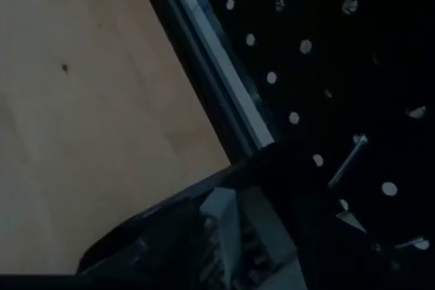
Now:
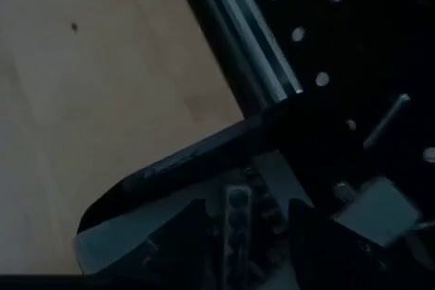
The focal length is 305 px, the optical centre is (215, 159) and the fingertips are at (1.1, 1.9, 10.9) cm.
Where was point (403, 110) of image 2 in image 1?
[363, 151]
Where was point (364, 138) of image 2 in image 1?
[330, 179]
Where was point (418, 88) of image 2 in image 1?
[375, 131]
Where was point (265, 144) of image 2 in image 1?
[248, 186]
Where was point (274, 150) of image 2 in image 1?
[255, 186]
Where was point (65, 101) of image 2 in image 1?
[58, 141]
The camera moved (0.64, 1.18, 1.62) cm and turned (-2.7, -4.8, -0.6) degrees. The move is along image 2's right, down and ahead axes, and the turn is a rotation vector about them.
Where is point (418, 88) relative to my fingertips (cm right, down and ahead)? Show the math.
Same point in image 1: (375, 131)
Lens distortion: small
With the camera's turn undone = (375, 131) rotated by (2.7, 4.8, 0.6) degrees = (411, 117)
Shift in y = 117 - 88 = 29 px
Pixels from centre = 117 - 159 = -42 px
Depth = (focal length * move down - pixels from centre * move ahead) / shift = (305 * 1.18 - (-42) * 1.62) / 29 = (359.9 - (-68.04)) / 29 = 427.94 / 29 = 14.8 cm
Right of the camera ~ 10.0 cm
Down from the camera ~ -3.5 cm
From the fingertips = (right, down, depth) - fingertips = (10.0, -3.5, 14.8) - (1.1, 1.9, 10.9) = (8.9, -5.4, 3.9) cm
Would the fingertips close on that exact spot? no
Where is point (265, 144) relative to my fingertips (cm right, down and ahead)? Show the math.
Same point in image 1: (248, 186)
Lens distortion: small
With the camera's turn undone = (248, 186) rotated by (2.7, 4.8, 0.6) degrees = (274, 172)
Shift in y = 172 - 144 = 28 px
Pixels from centre = 172 - 159 = 13 px
Depth = (focal length * move down - pixels from centre * move ahead) / shift = (305 * 1.18 - 13 * 1.62) / 28 = (359.9 - 21.06) / 28 = 338.84 / 28 = 12.1 cm
Right of the camera = (x - centre x) * depth / focal length = (265 - 215) * 12.1 / 305 = 2.0 cm
Down from the camera = (y - centre y) * depth / focal length = (144 - 159) * 12.1 / 305 = -0.6 cm
From the fingertips = (right, down, depth) - fingertips = (2.0, -0.6, 12.1) - (1.1, 1.9, 10.9) = (0.9, -2.5, 1.2) cm
Would the fingertips close on that exact spot? no
